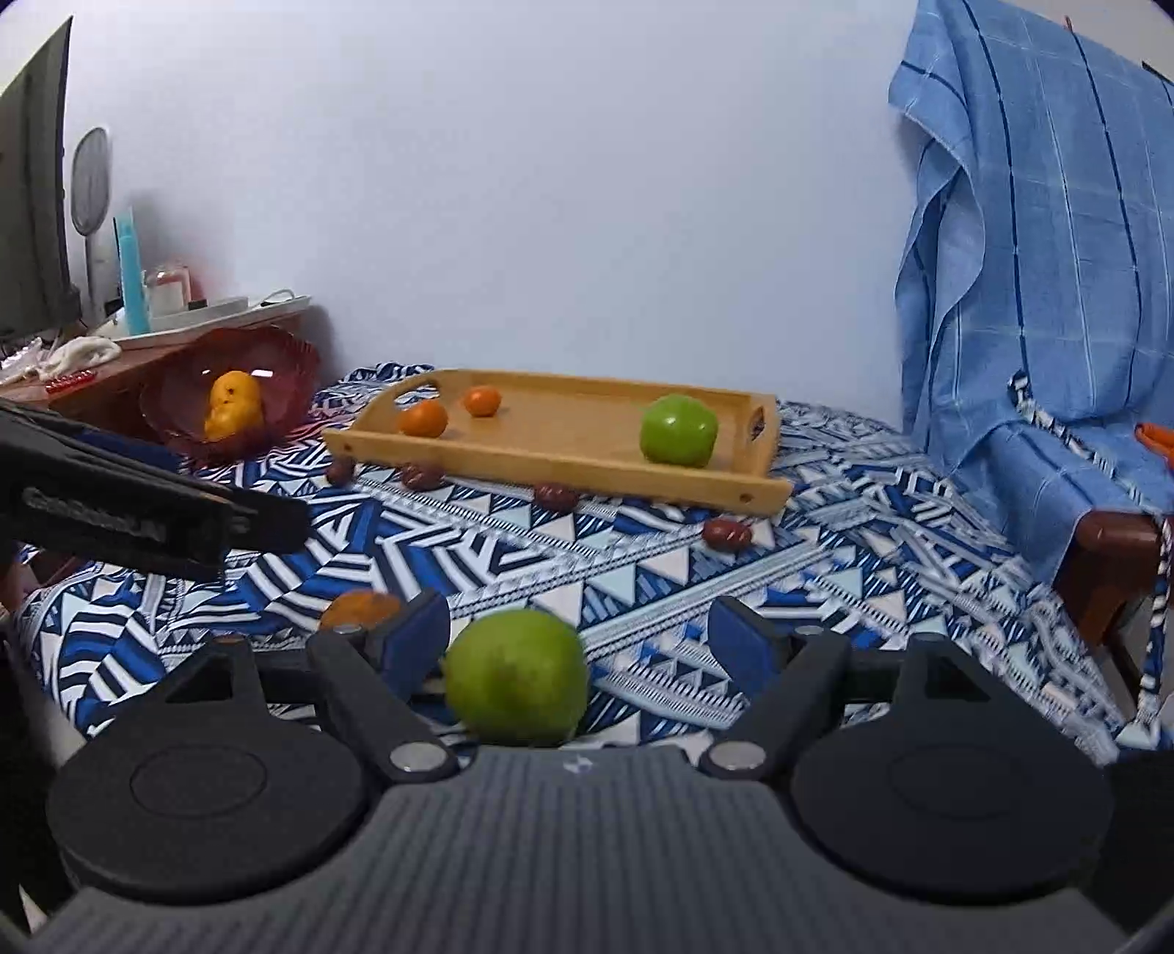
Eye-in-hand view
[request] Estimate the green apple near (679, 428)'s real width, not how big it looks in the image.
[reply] Approx. 5.3 cm
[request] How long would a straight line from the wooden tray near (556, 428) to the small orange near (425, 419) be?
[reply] Approx. 12.0 cm
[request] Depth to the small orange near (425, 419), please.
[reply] Approx. 44.0 cm
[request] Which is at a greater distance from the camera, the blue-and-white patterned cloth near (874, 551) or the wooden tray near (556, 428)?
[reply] The wooden tray
